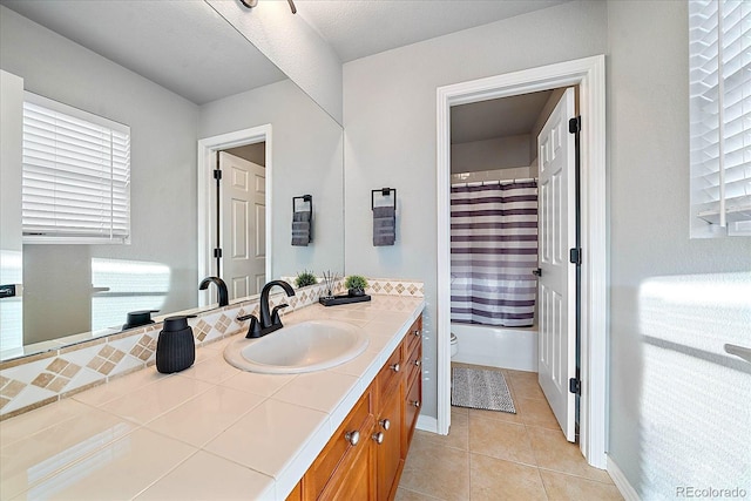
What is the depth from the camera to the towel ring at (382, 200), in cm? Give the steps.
Opposite edges: (371, 198), (396, 198)
Actual size across the view ~ 16.2 cm
Apparent size = 396 - 371 = 25 px
Focal length ~ 290 px
Distance from the camera = focal length * actual size / apparent size = 290 * 16.2 / 25 = 187.9 cm
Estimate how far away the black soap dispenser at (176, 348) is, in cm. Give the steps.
Opposite edges: (176, 315), (175, 373)
Actual size across the view ~ 15.1 cm
Apparent size = sqrt((176 - 175)**2 + (373 - 315)**2) = 58 px
Distance from the camera = focal length * actual size / apparent size = 290 * 15.1 / 58 = 75.5 cm
